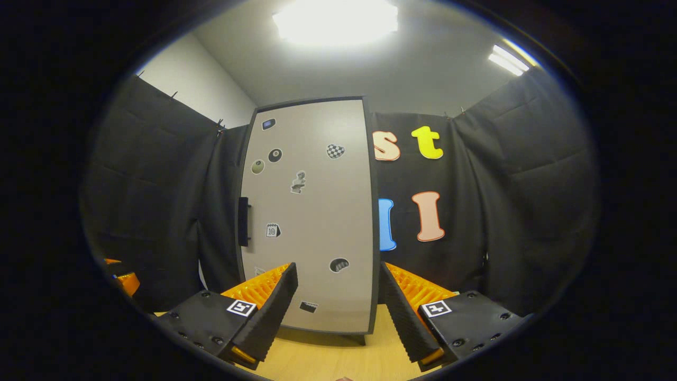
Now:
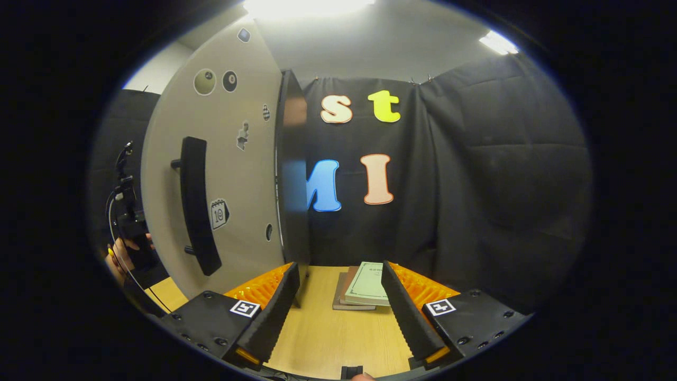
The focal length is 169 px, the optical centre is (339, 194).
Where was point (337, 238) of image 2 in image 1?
hidden
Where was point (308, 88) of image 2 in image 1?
hidden
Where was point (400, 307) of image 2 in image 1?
on the gripper
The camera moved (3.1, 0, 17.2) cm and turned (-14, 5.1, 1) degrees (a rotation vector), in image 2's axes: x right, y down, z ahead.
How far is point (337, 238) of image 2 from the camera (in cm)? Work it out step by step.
In image 1: hidden, so can't triangulate
Depth by eye ≈ 96.6 cm
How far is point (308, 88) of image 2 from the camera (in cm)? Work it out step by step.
In image 1: hidden, so can't triangulate
Depth by eye ≈ 92.2 cm
